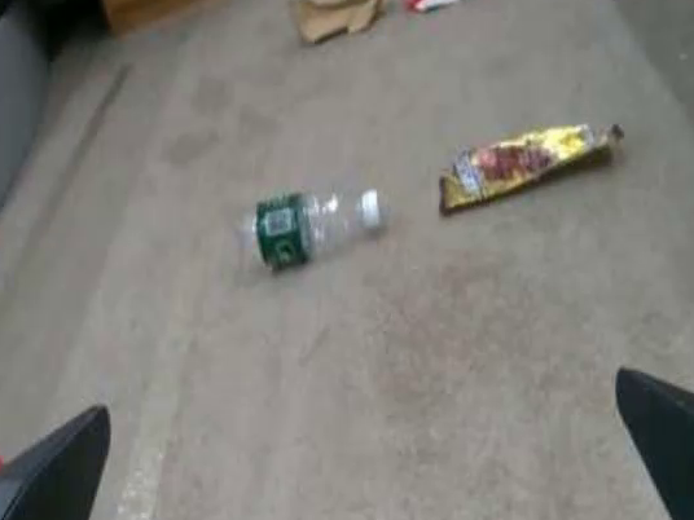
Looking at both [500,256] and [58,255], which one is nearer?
[500,256]

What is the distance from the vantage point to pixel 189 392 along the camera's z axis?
0.696 metres

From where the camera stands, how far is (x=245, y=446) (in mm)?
616

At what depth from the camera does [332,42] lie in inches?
48.20

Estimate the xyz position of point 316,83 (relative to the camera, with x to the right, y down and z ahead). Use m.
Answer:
(-0.055, -0.225, 1.126)

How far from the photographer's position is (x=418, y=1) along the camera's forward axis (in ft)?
3.885

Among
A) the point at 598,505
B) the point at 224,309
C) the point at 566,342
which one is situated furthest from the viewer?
the point at 224,309

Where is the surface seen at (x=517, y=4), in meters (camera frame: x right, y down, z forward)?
(0.273, -0.308, 1.085)

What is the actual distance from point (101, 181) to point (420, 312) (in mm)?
706

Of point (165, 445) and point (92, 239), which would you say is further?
point (92, 239)

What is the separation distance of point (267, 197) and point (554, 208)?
1.305 ft

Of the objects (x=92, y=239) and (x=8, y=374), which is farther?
(x=92, y=239)

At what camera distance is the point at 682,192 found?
675 mm

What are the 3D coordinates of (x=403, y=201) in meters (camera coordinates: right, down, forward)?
(0.068, -0.053, 0.812)

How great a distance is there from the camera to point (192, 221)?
94.5 cm

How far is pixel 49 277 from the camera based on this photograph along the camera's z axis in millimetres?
963

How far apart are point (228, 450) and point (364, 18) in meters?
0.771

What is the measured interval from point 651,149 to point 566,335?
0.241 metres

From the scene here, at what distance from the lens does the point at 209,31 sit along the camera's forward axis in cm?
148.0

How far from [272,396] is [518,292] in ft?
0.850

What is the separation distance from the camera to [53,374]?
796mm

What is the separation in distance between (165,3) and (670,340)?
1.446 m

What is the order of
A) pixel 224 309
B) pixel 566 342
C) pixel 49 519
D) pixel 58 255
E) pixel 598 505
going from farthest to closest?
pixel 58 255 > pixel 224 309 > pixel 566 342 > pixel 598 505 > pixel 49 519
